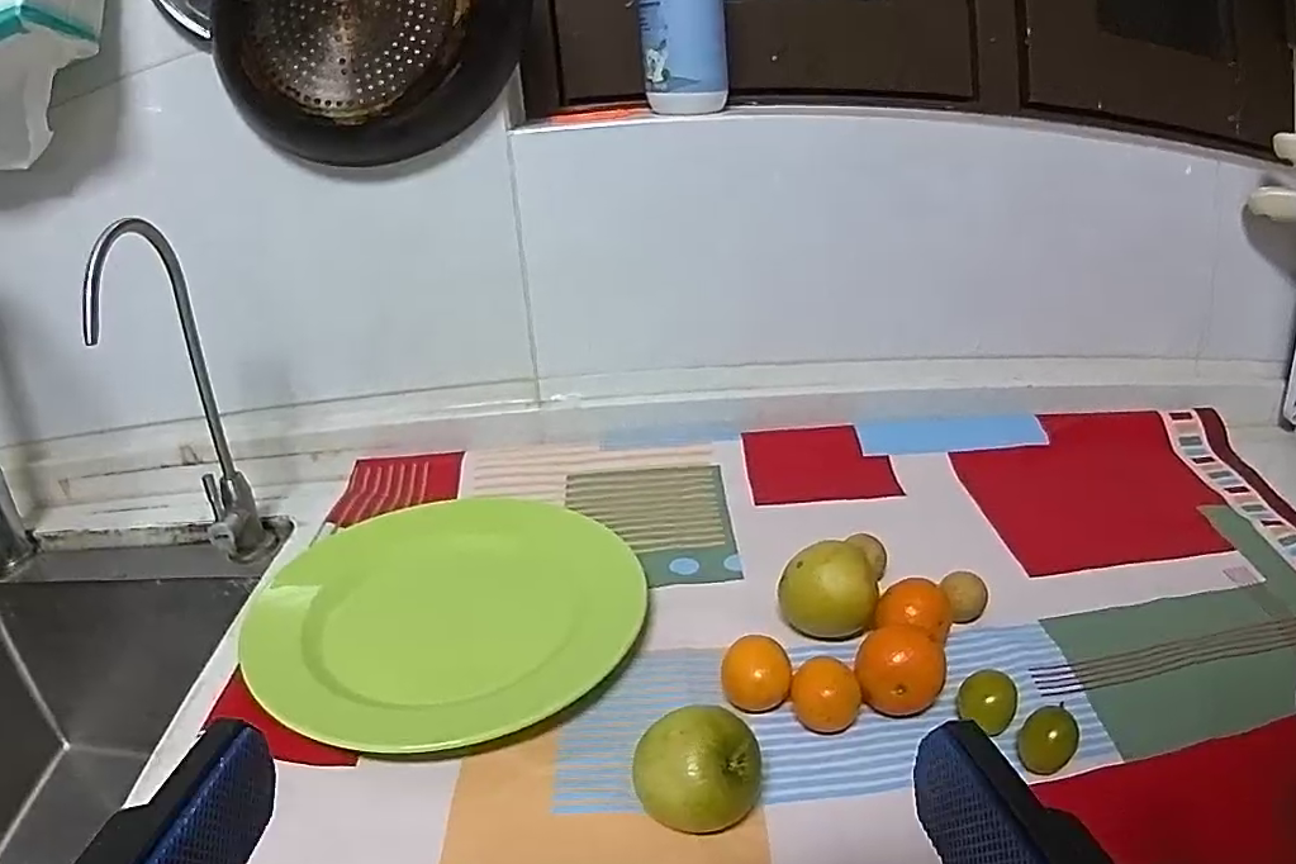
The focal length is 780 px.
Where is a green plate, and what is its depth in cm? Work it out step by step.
Position in the image: (451, 623)
Opposite edges: (241, 666), (646, 585)
Size in the image = sqrt((646 - 241)^2 + (666 - 585)^2) = 413 px
Physical size ≈ 21.8 cm
Distance from the camera = focal length * physical size / size in the image = 780 * 21.8 / 413 = 41.2 cm
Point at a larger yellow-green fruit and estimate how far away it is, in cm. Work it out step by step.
Position in the image: (825, 589)
Opposite edges: (778, 590), (877, 590)
Size in the image = 877 - 778 = 99 px
Physical size ≈ 4.9 cm
Distance from the camera = focal length * physical size / size in the image = 780 * 4.9 / 99 = 38.6 cm
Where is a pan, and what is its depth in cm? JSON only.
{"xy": [388, 51], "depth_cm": 42.8}
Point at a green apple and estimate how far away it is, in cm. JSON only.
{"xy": [698, 765], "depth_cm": 27.0}
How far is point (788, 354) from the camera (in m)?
0.570
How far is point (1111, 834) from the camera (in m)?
0.245
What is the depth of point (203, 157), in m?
0.498
